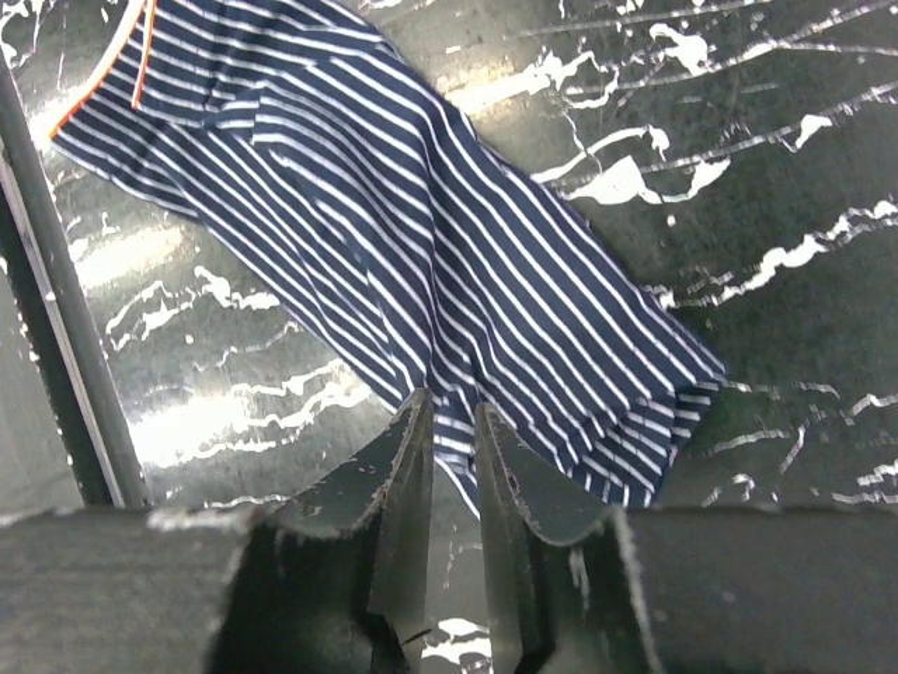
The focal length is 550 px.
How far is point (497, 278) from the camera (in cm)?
20.8
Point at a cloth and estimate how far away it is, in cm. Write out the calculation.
Location: (270, 120)
Edge pixels: (324, 339), (488, 149)
Size in the image = sqrt((488 - 324)^2 + (339 - 149)^2) = 251 px
Actual size ≈ 10.2 cm
Distance from the camera = focal length * actual size / size in the image = 550 * 10.2 / 251 = 22.4 cm
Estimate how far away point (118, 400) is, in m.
0.273
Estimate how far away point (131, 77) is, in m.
0.209
